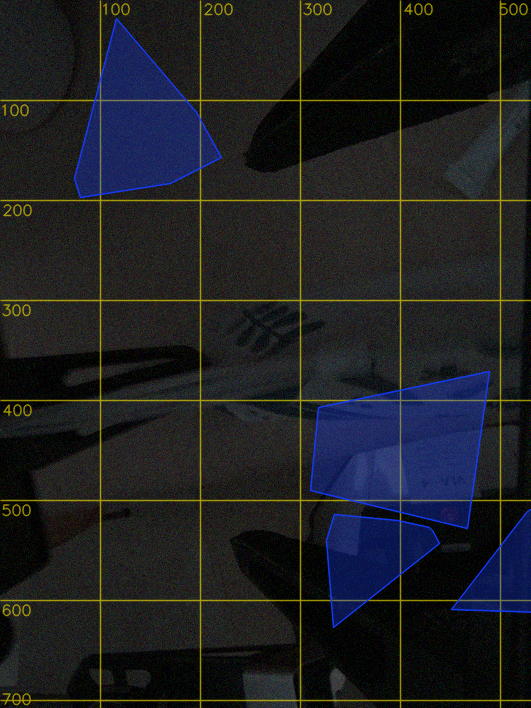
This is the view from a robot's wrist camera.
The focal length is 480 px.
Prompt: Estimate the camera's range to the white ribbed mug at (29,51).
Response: Approximately 28.8 centimetres.

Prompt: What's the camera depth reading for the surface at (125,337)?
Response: About 31.1 centimetres.

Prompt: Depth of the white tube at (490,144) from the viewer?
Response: Looks like 21.8 centimetres.

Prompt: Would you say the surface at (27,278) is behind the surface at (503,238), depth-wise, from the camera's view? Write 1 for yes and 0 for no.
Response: 1

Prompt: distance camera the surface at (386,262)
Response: Somewhere near 23.6 centimetres.

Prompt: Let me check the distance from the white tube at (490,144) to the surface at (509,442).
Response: My estimate is 58.4 centimetres.

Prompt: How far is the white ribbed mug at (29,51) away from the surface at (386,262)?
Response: Looks like 24.3 centimetres.

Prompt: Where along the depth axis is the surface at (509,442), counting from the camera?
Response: 68.9 centimetres.

